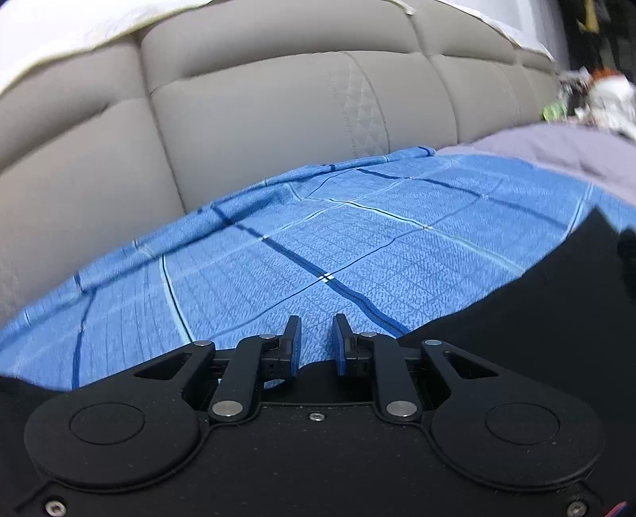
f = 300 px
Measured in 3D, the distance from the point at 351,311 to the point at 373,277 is 1.5 in.
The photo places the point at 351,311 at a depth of 7.4 in.
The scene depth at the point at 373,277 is 8.4 in.
